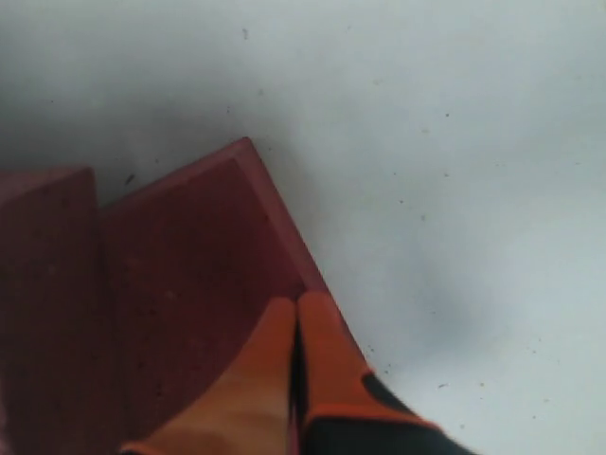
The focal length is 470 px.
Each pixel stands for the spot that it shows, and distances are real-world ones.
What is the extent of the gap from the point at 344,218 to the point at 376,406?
115mm

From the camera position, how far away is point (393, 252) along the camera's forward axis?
18.8 cm

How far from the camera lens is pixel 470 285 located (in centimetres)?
19.3

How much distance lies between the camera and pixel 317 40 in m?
0.17

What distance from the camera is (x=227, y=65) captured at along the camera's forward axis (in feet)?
0.56

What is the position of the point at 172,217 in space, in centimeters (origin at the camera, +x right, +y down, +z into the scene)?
(-3.7, 0.3, 13.4)

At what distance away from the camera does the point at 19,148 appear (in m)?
0.17

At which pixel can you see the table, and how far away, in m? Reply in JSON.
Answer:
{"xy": [454, 141], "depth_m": 0.180}

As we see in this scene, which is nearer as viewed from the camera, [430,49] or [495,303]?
[430,49]

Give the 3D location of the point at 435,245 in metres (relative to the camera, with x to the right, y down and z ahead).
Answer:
(0.054, 0.015, 0.188)

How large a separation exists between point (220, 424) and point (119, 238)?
83mm

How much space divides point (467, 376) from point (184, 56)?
17.3cm

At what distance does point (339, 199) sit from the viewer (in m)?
0.18

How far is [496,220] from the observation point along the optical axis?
0.19m

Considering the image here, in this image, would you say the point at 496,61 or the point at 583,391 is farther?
the point at 583,391

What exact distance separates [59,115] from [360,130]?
0.362 feet

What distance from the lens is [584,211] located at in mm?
189
